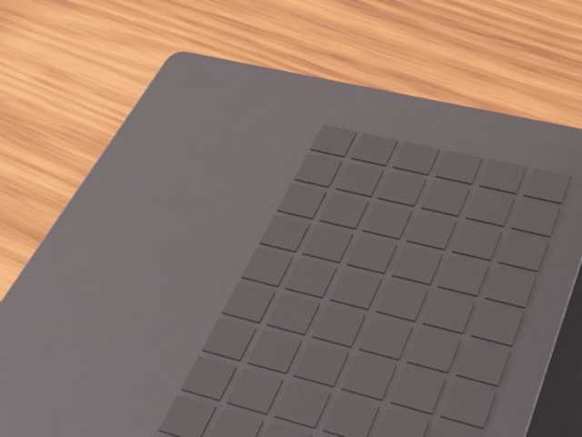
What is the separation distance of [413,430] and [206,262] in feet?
0.381

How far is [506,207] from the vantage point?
1.699 ft

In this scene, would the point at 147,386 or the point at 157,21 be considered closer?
the point at 147,386

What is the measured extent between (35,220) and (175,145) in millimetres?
70

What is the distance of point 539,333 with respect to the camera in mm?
474

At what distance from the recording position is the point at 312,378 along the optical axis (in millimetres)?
469

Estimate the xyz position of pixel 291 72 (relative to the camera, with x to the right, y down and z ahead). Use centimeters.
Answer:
(0.0, -6.8, 58.9)

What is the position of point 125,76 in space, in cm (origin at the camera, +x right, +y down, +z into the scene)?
(-8.1, -7.0, 61.9)

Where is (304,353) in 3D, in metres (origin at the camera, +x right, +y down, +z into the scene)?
(0.005, 0.051, 0.477)

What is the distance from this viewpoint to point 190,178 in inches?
21.56

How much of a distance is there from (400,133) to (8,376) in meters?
0.197

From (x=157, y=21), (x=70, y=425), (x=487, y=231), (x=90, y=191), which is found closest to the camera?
(x=70, y=425)

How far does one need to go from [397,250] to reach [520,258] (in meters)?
0.049

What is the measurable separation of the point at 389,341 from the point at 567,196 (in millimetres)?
104

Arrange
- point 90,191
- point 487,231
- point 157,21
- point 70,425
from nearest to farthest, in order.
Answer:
point 70,425, point 487,231, point 90,191, point 157,21

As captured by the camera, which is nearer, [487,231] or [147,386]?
[147,386]

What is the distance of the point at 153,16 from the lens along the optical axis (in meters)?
0.649

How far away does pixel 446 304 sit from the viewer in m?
0.487

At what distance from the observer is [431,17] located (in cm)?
62.7

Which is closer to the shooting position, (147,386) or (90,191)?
(147,386)

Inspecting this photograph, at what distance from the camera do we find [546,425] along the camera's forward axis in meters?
0.385

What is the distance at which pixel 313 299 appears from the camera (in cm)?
49.6

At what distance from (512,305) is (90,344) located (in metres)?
0.164
